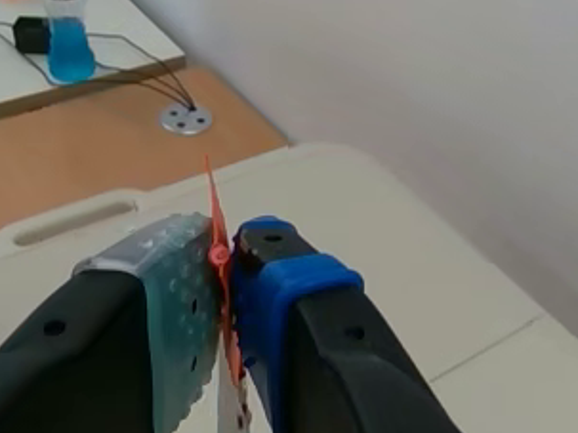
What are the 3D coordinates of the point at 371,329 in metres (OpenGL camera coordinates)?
(0.010, -0.014, -0.093)

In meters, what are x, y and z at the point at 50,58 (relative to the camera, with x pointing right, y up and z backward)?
(-0.352, 0.234, -1.110)

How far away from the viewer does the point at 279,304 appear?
101mm

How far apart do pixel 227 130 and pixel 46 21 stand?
0.335 m

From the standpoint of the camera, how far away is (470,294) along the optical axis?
22.93 inches

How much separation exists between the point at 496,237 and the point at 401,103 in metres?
0.183

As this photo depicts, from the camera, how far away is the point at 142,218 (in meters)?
0.613

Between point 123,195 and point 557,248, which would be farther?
point 557,248

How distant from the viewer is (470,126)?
76.5 centimetres

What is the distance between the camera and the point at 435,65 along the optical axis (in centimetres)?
77.5

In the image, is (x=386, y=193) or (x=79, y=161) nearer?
(x=386, y=193)

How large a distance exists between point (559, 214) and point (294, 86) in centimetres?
42.9

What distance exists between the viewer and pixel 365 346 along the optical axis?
0.290 ft

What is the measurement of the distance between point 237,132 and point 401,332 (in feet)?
1.895

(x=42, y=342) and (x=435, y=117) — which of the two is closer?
(x=42, y=342)

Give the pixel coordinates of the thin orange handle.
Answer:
(218, 233)

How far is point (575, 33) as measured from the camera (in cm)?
62.8

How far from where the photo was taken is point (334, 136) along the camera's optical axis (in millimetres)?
971
